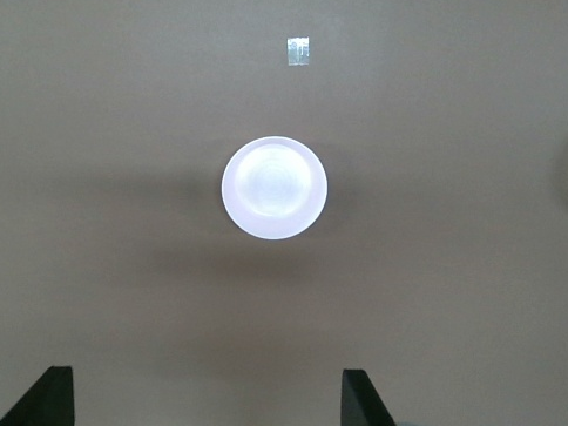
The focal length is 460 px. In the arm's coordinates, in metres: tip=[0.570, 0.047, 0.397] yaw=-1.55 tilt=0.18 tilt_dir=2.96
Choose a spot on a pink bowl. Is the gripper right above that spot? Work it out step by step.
Pink bowl: pixel (272, 186)
Going straight down, the gripper lands at: (241, 171)
Error right in the image ≈ 0.038 m
Error up in the image ≈ -0.019 m
Image right, in the arm's axes = (cos(yaw), sin(yaw)) = (cos(-1.55), sin(-1.55)) = (0.021, -1.000)
Image up, in the arm's axes = (-sin(yaw), cos(yaw)) = (1.000, 0.021)
Move = error right * image right + error up * image up = 0.038 * (0.021, -1.000) + (-0.019) * (1.000, 0.021) = (-0.018, -0.038) m
Target = tip + move = (0.570, 0.047) + (-0.018, -0.038) = (0.552, 0.009) m
Distance to move = sqrt((-0.018)^2 + (-0.038)^2) = 0.042 m
Lined up (within 0.02 m)? 0.042 >= 0.02, so no
